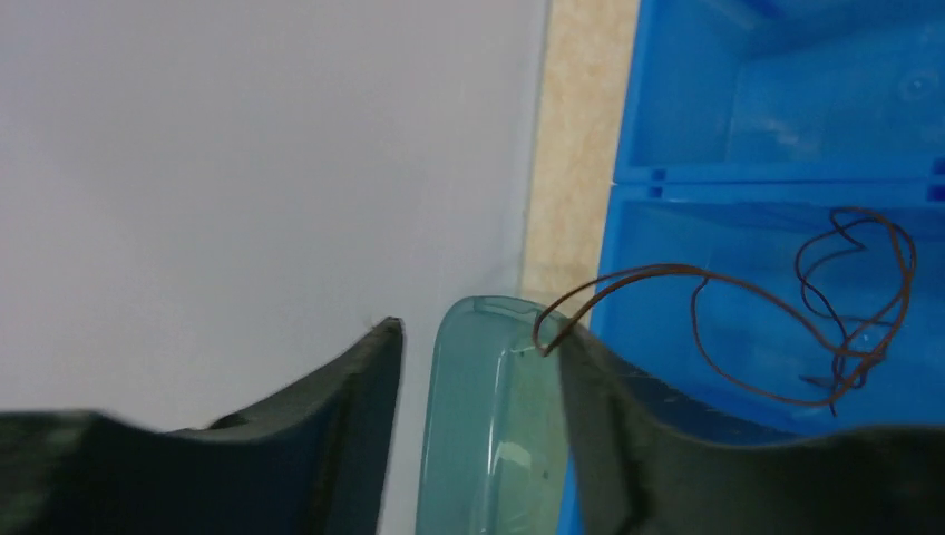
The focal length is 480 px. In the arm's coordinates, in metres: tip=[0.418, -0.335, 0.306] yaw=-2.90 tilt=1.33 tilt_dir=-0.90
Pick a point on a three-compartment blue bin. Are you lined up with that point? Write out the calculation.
Three-compartment blue bin: pixel (782, 127)
Going straight down, the gripper lands at: (872, 347)
Gap right in the picture ≈ -0.031 m
Gap up in the picture ≈ 0.156 m
Picture right, in the arm's axes = (cos(yaw), sin(yaw)) = (cos(-2.90), sin(-2.90)) = (-0.971, -0.239)
Picture up, in the arm's axes = (-sin(yaw), cos(yaw)) = (0.239, -0.971)
Move = gap right × picture right + gap up × picture up = -0.031 × (-0.971, -0.239) + 0.156 × (0.239, -0.971) = (0.067, -0.144) m
Target = tip + move = (0.418, -0.335) + (0.067, -0.144) = (0.485, -0.479) m
Length of the move = √(0.067² + (-0.144)²) = 0.159 m
Lined up (within 0.02 m)? 0.159 ≥ 0.02, so no
